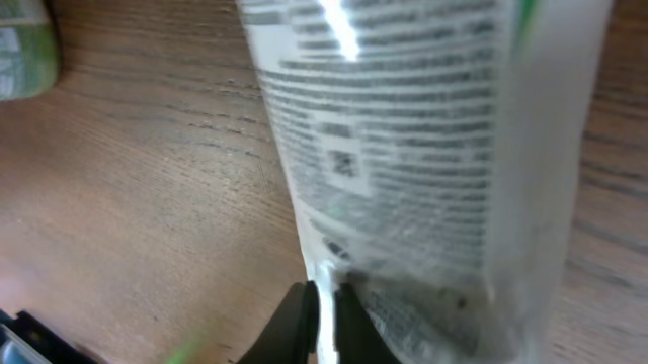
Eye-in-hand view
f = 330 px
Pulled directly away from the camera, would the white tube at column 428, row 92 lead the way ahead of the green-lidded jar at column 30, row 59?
no

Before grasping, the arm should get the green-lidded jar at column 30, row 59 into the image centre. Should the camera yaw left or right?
left

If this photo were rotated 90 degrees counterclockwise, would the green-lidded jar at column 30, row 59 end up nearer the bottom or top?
bottom

